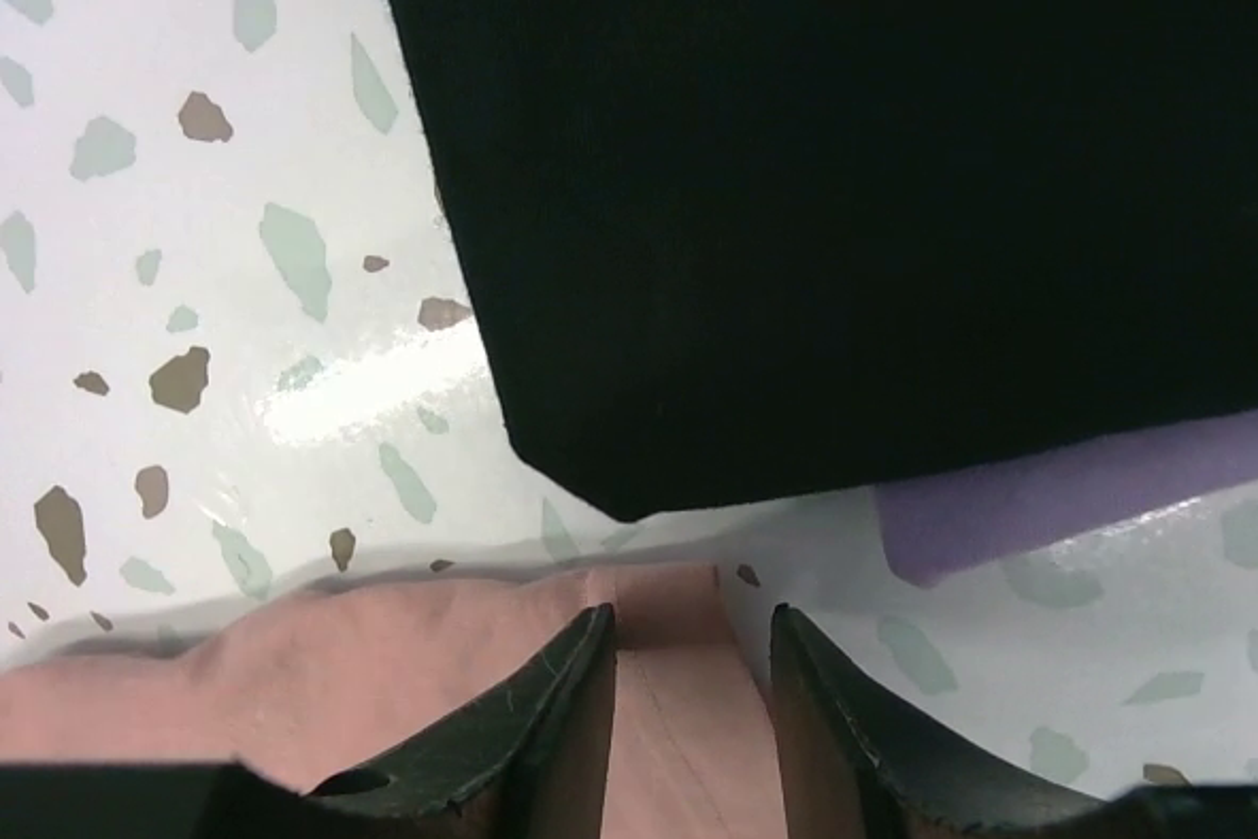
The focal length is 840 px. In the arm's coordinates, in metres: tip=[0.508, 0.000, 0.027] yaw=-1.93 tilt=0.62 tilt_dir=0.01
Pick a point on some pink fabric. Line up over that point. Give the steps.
Pink fabric: at (320, 680)
Spot straight below the gripper: (701, 606)
Offset right in the picture ≈ -0.082 m
Offset up in the picture ≈ -0.022 m
Picture right, in the arm's axes = (cos(yaw), sin(yaw)) = (cos(-1.93), sin(-1.93)) = (-0.352, -0.936)
Picture up, in the arm's axes = (-sin(yaw), cos(yaw)) = (0.936, -0.352)
Move = offset right * picture right + offset up * picture up = -0.082 * (-0.352, -0.936) + (-0.022) * (0.936, -0.352) = (0.008, 0.084) m
Target = tip + move = (0.508, 0.000) + (0.008, 0.084) = (0.516, 0.084) m
Distance to move = sqrt(0.008^2 + 0.084^2) = 0.084 m
Lined up already (within 0.02 m)? 0.084 >= 0.02, so no
